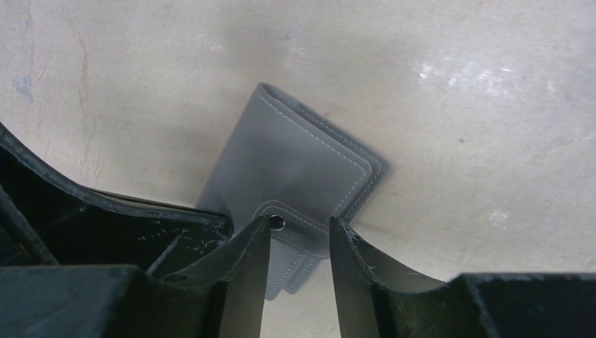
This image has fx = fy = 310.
1. How far does the hand need to go straight ahead to be even with the card holder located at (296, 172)?
1.2 in
